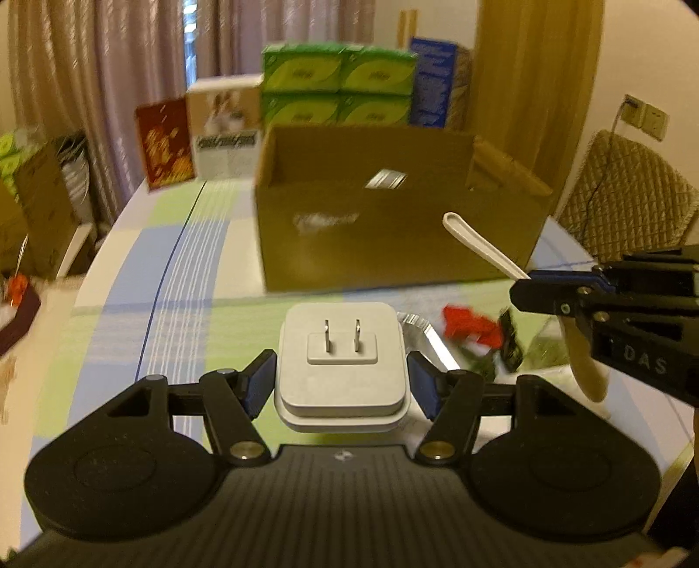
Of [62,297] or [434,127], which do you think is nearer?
[434,127]

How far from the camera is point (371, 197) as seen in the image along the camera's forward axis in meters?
0.295

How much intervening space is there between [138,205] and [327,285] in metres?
0.402

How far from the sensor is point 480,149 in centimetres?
46.5

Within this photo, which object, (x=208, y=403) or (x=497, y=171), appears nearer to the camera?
(x=208, y=403)

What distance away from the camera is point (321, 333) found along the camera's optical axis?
0.145m

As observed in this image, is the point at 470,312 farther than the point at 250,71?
No

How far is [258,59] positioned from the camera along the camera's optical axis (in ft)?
3.842

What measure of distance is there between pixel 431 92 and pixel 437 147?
151mm

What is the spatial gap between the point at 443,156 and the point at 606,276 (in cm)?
39.9

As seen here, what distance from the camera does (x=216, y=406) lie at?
7.7 centimetres

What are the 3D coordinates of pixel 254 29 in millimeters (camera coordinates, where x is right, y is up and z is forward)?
(-388, 1084, 1080)

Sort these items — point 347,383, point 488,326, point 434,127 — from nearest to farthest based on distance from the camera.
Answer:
point 347,383 < point 488,326 < point 434,127

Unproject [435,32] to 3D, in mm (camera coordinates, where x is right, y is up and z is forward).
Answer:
(273, 723, 733)

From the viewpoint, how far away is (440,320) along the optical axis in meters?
0.346

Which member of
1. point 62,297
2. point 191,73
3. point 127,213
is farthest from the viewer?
point 191,73

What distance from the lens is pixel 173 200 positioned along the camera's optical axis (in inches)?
20.17

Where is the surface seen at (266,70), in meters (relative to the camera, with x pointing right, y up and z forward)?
(-0.128, 0.343, 0.452)

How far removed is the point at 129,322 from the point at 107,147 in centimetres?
139.3

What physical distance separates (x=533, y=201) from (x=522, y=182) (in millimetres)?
69

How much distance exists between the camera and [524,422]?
64mm

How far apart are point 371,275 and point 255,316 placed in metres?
0.134

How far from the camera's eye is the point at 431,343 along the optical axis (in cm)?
26.5
